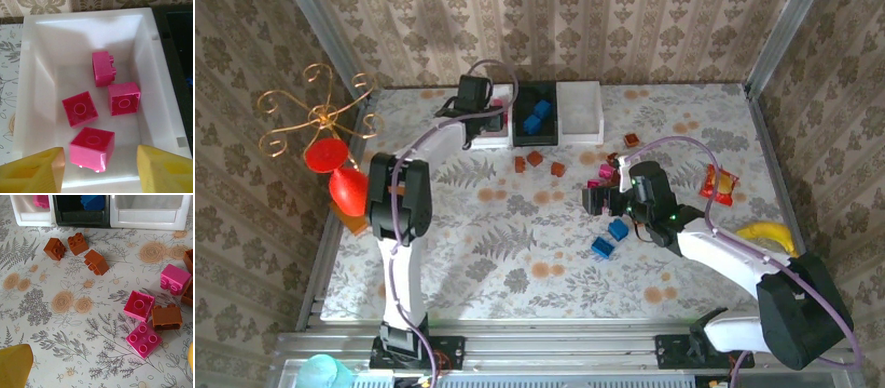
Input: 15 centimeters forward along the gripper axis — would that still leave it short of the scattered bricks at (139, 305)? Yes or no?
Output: no
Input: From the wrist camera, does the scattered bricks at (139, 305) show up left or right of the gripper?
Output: Should be right.
